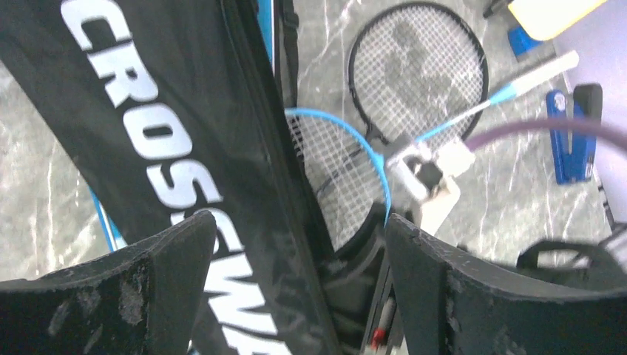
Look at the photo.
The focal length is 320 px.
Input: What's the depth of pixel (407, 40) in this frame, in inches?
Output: 17.0
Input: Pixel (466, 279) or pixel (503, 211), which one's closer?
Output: pixel (466, 279)
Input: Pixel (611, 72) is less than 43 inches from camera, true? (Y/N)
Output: Y
